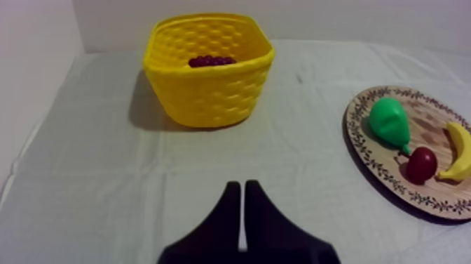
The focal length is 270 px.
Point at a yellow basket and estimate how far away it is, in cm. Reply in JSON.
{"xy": [208, 95], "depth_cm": 36.3}
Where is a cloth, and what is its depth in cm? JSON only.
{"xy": [123, 174], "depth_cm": 35.6}
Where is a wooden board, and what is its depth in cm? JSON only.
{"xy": [440, 197], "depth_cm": 30.5}
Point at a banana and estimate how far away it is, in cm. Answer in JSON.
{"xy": [458, 173], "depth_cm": 31.5}
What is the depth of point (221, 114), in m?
0.40
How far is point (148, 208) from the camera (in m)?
0.32
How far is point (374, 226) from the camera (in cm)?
29.3
